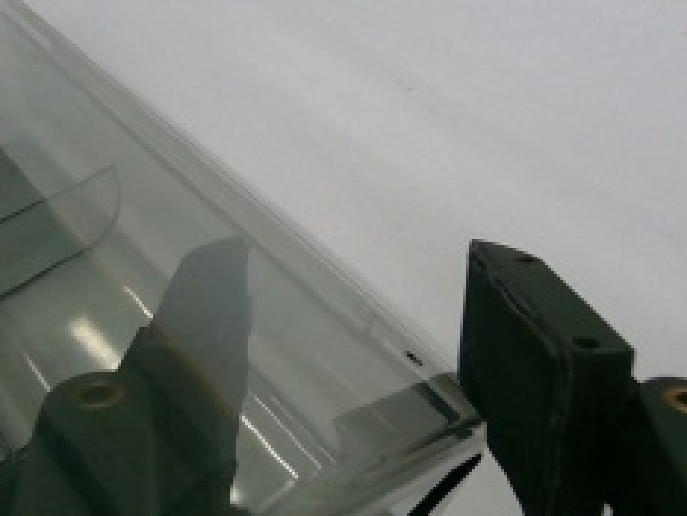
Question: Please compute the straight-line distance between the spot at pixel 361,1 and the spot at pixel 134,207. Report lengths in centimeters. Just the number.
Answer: 15.9

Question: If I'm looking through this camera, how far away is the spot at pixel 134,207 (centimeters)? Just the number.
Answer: 19.4

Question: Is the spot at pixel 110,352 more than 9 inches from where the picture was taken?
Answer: No

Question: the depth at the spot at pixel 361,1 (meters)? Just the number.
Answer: 0.292

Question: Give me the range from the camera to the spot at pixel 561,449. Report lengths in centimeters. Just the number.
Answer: 7.3

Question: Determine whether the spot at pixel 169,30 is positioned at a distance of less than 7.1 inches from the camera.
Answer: No

